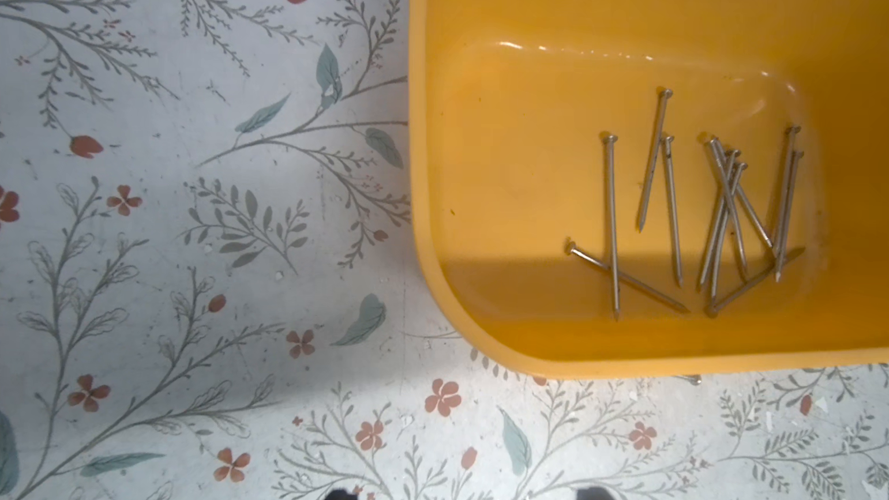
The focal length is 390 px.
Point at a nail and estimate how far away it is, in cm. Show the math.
Location: (664, 95)
Edge pixels: (638, 224), (667, 88)
Apparent span = √((667 - 638)² + (224 - 88)²) = 139 px
True span ≈ 7.2 cm
Depth = focal length × true span / apparent span = 390 × 7.2 / 139 = 20.2 cm
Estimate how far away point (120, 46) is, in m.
0.169
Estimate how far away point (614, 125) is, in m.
0.204
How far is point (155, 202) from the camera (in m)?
0.167
